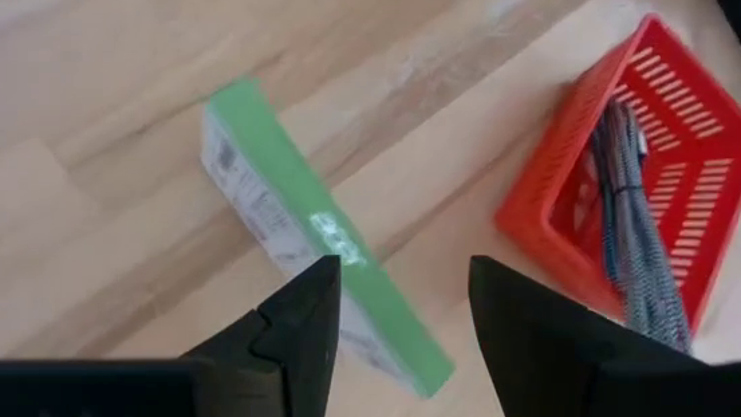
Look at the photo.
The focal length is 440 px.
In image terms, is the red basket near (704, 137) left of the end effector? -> no
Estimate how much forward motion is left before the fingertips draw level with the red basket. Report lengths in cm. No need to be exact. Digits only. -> 17
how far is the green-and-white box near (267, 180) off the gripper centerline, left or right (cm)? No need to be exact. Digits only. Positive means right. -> -4
